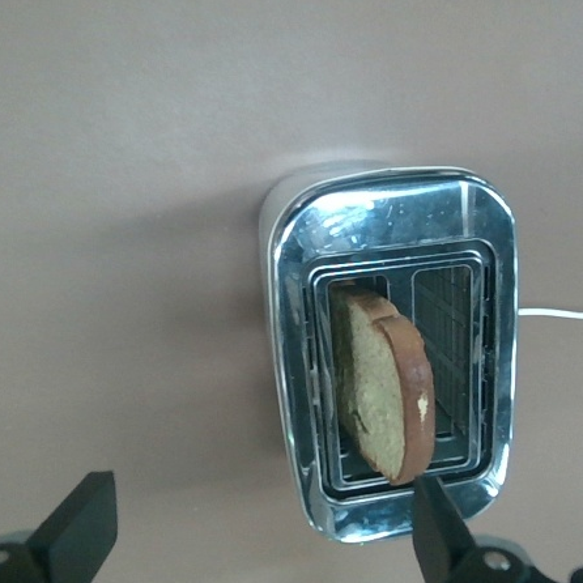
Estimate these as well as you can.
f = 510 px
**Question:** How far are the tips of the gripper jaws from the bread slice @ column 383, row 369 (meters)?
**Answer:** 0.129 m.

